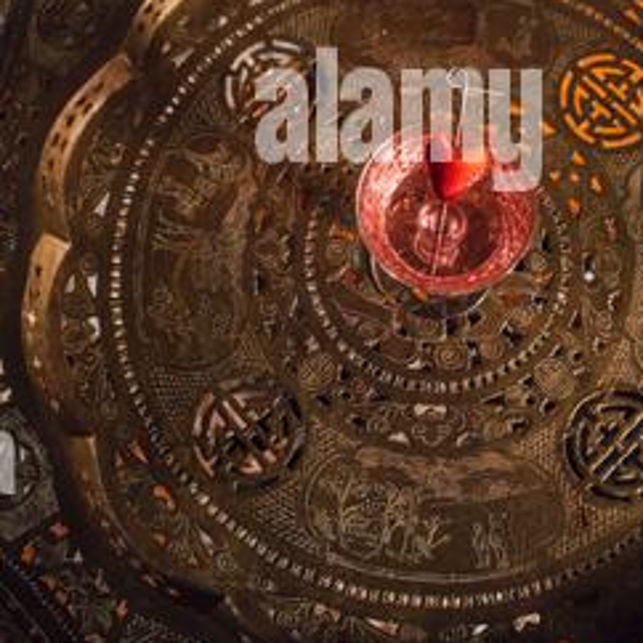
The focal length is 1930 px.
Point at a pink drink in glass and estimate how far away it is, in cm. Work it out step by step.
Position in the image: (439, 221)
Opposite edges: (360, 184), (519, 259)
Apparent size = √((519 - 360)² + (259 - 184)²) = 176 px
Real size ≈ 9.3 cm
Depth = focal length × real size / apparent size = 1930 × 9.3 / 176 = 102.0 cm
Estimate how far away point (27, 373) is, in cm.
95.3
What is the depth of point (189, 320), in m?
0.996
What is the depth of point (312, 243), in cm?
101.8
